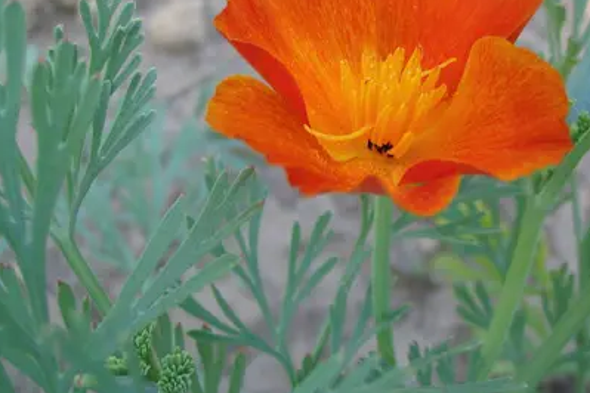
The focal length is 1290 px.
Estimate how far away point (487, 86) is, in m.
0.191
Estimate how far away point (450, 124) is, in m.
0.201
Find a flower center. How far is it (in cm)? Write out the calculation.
Pixel: (385, 105)
Opposite edges: (333, 157), (453, 58)
Size in pixels = √((453 − 333)² + (157 − 58)²) = 156 px
True size ≈ 2.5 cm
Distance = focal length × true size / size in pixels = 1290 × 2.5 / 156 = 20.7 cm
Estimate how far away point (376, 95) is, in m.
0.206
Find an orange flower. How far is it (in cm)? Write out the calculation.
Pixel: (392, 74)
Opposite edges: (224, 80), (564, 86)
Size in pixels = √((564 − 224)² + (86 − 80)²) = 340 px
True size ≈ 5.3 cm
Distance = focal length × true size / size in pixels = 1290 × 5.3 / 340 = 20.1 cm
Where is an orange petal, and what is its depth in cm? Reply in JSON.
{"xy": [445, 0], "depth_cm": 20.5}
